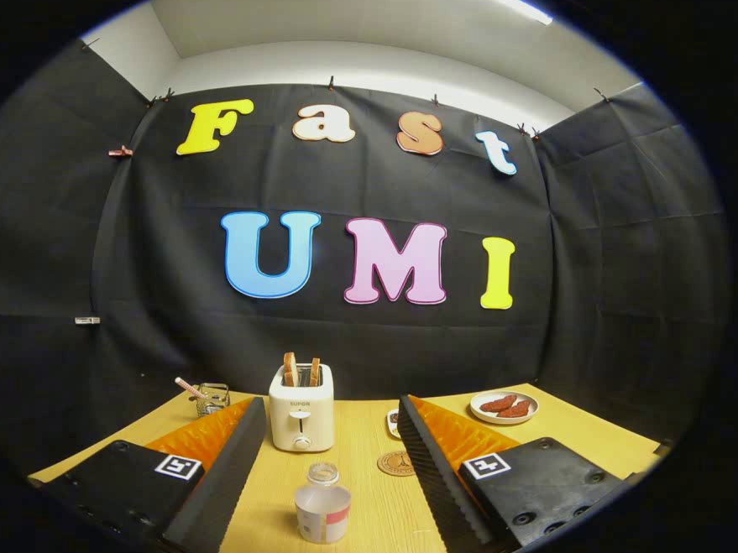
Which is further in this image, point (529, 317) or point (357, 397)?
point (529, 317)

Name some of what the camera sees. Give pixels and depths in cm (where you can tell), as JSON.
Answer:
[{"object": "plate", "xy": [504, 407], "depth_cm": 59.6}, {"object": "pale wooden worktop", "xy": [373, 513]}, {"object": "cream toaster", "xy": [300, 409], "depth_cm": 41.4}, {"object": "bottle", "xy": [322, 503]}, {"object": "metal holder", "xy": [215, 395]}, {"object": "coaster", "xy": [397, 463], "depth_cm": 37.5}]

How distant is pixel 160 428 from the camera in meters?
0.38

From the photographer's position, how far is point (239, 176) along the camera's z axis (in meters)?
0.77

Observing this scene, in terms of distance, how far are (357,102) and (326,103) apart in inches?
5.06

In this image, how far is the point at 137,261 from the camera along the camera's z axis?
26.04 inches

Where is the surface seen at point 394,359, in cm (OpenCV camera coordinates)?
(8.4, 29.9, 83.2)

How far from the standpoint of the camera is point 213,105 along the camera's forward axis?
30.33 inches

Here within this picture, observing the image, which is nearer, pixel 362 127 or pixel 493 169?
pixel 362 127

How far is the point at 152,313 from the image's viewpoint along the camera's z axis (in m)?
0.67

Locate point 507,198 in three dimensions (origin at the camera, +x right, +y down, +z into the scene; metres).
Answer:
(0.594, -0.381, 1.023)

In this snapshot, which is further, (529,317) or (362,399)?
(529,317)

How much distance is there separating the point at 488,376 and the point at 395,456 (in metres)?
0.67

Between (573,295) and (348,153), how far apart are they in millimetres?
1135

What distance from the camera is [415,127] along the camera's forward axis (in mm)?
961

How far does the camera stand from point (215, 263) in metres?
0.73

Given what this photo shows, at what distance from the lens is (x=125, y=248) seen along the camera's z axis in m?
0.65

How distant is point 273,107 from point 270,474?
49.38 inches
